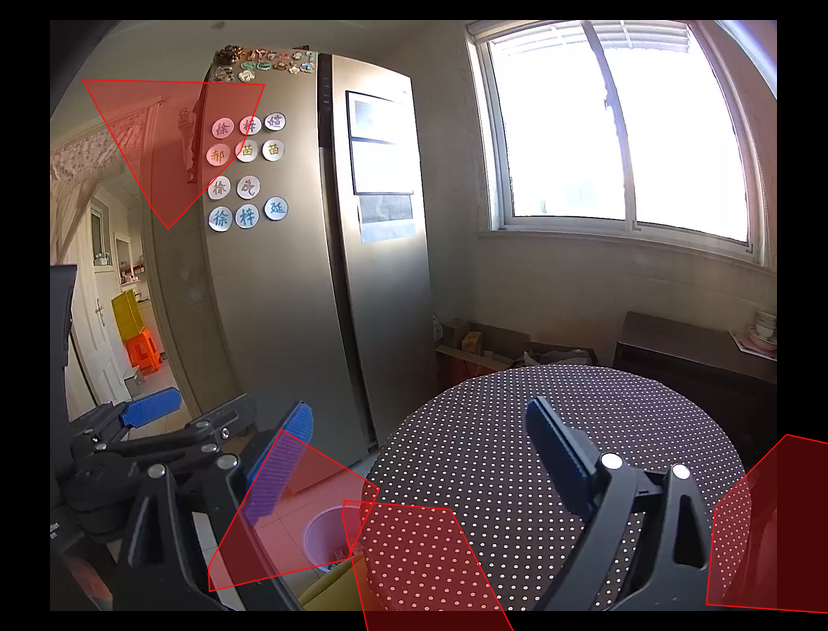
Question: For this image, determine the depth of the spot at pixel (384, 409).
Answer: That's 118.0 cm.

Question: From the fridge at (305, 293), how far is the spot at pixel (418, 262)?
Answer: Best guess: 51.9 cm.

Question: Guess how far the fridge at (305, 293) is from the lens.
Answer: Around 86.0 cm.

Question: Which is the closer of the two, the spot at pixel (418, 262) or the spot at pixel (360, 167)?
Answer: The spot at pixel (360, 167), by the look of it.

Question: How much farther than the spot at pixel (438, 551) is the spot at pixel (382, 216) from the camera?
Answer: The spot at pixel (382, 216) is 82.6 cm farther back.

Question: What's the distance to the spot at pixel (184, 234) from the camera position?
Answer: 102.7 cm from the camera.

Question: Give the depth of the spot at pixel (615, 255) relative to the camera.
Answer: Maybe 95.4 cm.

